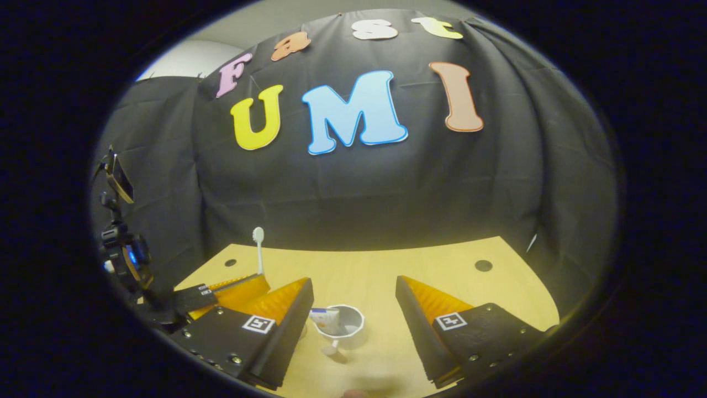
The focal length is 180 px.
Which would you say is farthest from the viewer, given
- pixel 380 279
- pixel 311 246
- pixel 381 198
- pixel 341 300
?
pixel 311 246

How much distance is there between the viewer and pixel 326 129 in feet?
1.926

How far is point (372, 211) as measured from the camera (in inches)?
24.63

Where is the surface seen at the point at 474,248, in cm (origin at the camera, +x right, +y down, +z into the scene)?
(37.8, 15.8, 45.5)

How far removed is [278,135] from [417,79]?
59.5 cm

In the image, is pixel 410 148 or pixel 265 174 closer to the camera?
pixel 410 148

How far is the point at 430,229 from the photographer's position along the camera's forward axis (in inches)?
23.49

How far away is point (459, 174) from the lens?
0.522 meters

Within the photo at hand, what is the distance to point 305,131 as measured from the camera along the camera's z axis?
0.604 metres

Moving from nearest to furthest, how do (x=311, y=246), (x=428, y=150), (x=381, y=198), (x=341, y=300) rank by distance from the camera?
(x=341, y=300) < (x=428, y=150) < (x=381, y=198) < (x=311, y=246)

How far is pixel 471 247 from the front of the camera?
0.464 metres

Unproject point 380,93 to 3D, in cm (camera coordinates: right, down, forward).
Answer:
(9.0, -44.1, 50.8)

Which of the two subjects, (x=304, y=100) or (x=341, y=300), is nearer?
(x=341, y=300)

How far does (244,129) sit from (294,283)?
0.858 m

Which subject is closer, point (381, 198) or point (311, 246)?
point (381, 198)

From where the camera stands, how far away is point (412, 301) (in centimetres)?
9.9

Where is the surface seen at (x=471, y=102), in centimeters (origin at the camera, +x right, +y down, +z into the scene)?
(40.3, -39.9, 41.4)

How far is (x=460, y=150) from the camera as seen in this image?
1.620ft

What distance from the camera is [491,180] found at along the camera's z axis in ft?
1.603

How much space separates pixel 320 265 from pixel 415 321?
472 mm

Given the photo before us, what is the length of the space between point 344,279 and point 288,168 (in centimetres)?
50.3

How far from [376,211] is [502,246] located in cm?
47.1

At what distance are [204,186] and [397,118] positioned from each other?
111.7 cm
